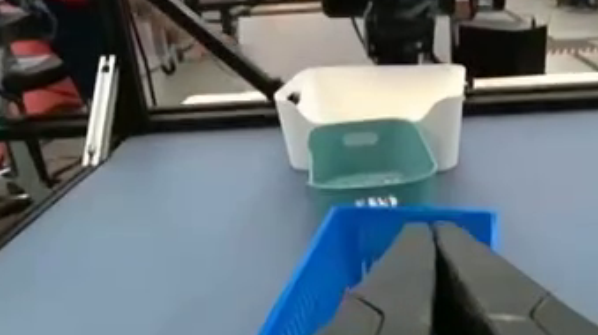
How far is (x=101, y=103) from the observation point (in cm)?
73.4

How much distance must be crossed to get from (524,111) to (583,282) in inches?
15.17

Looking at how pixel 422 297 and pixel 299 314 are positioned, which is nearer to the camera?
pixel 422 297

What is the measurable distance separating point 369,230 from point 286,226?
0.406 feet

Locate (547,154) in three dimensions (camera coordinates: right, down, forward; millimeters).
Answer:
(263, -14, 577)

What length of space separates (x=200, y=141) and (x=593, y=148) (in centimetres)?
46.4

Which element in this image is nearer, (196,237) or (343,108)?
(196,237)

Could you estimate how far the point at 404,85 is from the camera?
658mm

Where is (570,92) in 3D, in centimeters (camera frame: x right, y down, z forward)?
(36.4, -10.1, 72.6)

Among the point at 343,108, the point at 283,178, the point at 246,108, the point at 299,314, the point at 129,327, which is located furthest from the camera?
the point at 246,108

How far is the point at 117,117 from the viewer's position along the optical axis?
30.68 inches

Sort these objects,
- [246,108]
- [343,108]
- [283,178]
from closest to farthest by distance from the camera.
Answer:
[283,178], [343,108], [246,108]

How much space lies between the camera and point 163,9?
0.739 metres

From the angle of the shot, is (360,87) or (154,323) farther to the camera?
(360,87)

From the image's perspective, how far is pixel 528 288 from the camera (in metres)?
0.074

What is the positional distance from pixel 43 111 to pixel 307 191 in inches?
20.43

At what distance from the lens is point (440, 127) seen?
1.798ft

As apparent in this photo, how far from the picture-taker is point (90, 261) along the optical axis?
0.485m

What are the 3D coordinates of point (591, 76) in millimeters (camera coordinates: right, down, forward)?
(426, -133, 783)

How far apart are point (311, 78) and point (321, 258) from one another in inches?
14.88

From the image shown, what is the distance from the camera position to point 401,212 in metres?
0.382

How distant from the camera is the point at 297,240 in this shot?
47.5 cm

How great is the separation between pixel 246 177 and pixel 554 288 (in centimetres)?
34.1
